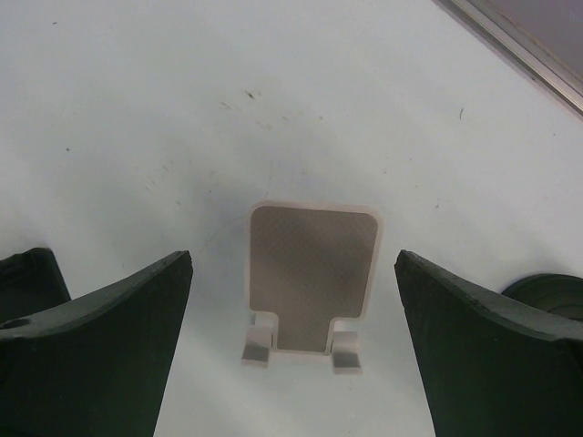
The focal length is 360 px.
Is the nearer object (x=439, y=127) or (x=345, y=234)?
(x=345, y=234)

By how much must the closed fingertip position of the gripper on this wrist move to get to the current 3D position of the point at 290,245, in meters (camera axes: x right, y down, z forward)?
(-0.001, -0.005, 0.024)

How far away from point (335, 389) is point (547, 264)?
0.631 ft

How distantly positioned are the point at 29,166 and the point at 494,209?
37.9cm

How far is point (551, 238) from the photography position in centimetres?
28.1

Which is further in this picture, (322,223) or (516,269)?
(516,269)

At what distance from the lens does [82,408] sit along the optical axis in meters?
0.076

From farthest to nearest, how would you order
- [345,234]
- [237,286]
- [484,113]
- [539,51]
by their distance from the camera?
[539,51] → [484,113] → [237,286] → [345,234]

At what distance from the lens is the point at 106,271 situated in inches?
10.73

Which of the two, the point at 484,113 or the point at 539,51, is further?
the point at 539,51

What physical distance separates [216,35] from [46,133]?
164 mm

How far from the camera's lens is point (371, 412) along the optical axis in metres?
0.263

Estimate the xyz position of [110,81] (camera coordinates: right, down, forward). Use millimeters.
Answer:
(-156, -118, 298)

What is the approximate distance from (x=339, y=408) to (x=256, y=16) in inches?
12.87

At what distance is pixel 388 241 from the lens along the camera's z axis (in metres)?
0.280

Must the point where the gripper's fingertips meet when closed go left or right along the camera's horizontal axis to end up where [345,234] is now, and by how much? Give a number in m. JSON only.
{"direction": "right", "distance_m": 0.024}

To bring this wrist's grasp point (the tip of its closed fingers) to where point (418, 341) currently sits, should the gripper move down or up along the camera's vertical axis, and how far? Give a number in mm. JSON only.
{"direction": "down", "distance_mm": 26}

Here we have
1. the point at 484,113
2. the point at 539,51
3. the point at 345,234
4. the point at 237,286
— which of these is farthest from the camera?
the point at 539,51

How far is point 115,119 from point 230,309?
18.3 cm

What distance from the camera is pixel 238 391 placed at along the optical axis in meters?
0.264

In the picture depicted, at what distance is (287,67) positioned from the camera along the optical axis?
0.301 meters

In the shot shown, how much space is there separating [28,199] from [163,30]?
0.591 feet

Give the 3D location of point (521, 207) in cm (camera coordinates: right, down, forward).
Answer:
(18.2, -1.1, 28.5)

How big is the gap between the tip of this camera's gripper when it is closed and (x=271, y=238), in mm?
28

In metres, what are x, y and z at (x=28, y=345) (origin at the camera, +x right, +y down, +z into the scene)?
(-0.046, 0.022, 0.061)

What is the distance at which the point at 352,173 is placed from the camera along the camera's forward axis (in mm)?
288

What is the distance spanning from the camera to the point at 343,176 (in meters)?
0.288
